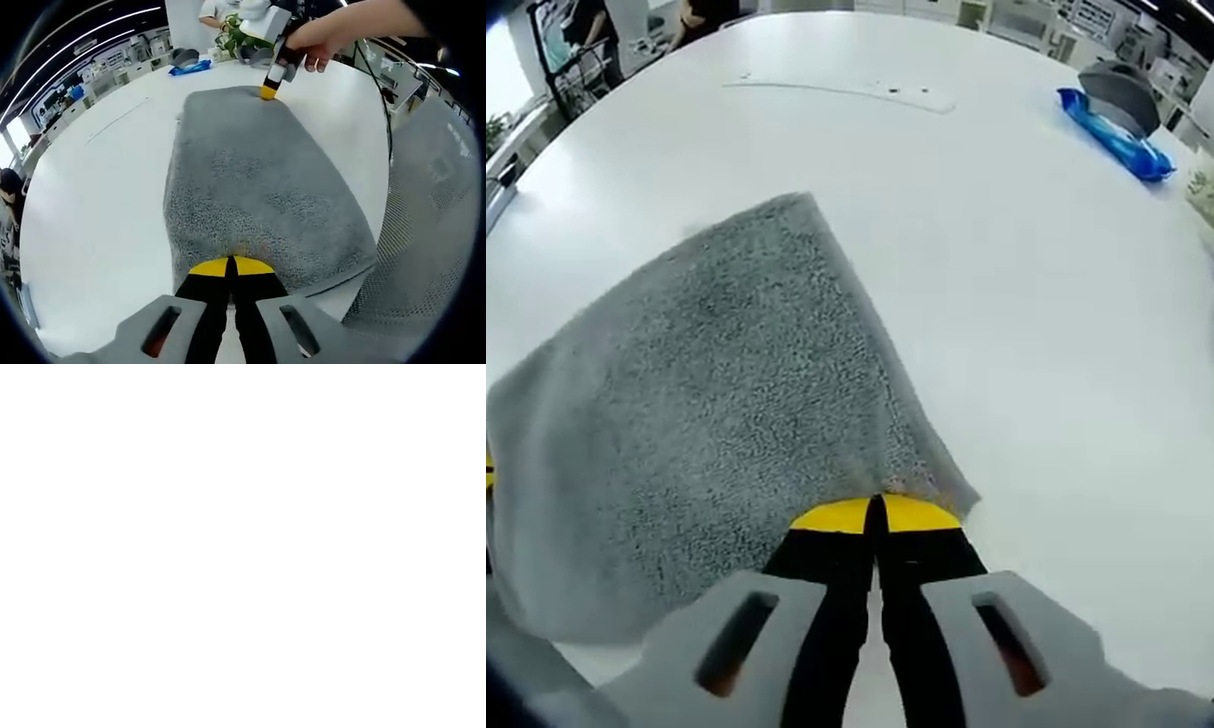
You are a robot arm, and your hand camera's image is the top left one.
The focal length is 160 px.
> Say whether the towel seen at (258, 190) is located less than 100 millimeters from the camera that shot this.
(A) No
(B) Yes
A
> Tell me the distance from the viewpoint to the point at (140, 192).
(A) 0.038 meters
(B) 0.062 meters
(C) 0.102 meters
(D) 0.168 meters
D
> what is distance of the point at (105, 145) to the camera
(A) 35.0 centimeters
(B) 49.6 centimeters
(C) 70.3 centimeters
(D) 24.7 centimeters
D
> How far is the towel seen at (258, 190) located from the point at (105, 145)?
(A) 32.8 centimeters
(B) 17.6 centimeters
A
